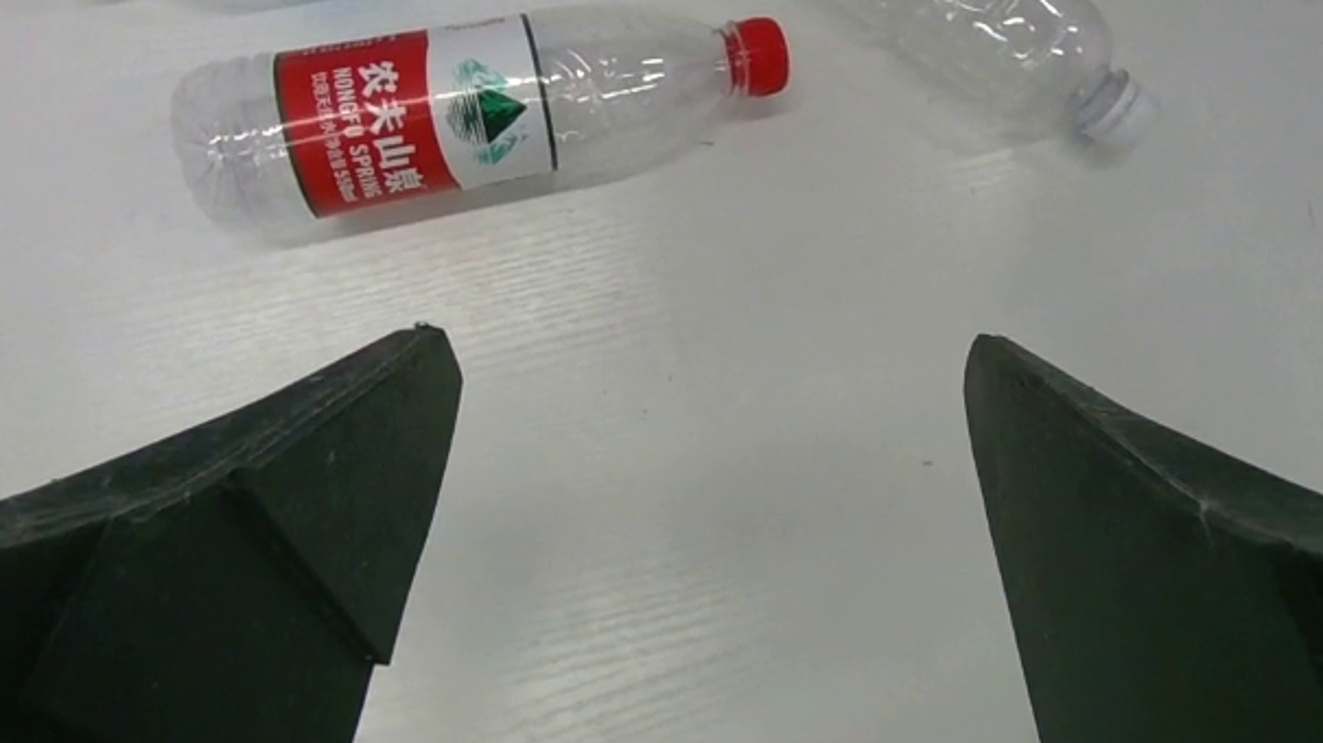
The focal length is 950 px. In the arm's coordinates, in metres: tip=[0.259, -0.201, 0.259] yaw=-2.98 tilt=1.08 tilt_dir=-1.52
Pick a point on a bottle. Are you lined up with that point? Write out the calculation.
Bottle: at (353, 125)
Where the gripper would land if lowered vertically: (612, 393)
Offset right in the picture ≈ -0.096 m
Offset up in the picture ≈ 0.090 m
Picture right, in the arm's axes = (cos(yaw), sin(yaw)) = (cos(-2.98), sin(-2.98)) = (-0.987, -0.161)
Picture up, in the arm's axes = (-sin(yaw), cos(yaw)) = (0.161, -0.987)
Move = offset right × picture right + offset up × picture up = -0.096 × (-0.987, -0.161) + 0.090 × (0.161, -0.987) = (0.109, -0.073) m
Target = tip + move = (0.259, -0.201) + (0.109, -0.073) = (0.368, -0.274) m
Length of the move = √(0.109² + (-0.073)²) = 0.131 m
Lined up (within 0.02 m)? 0.131 ≥ 0.02, so no
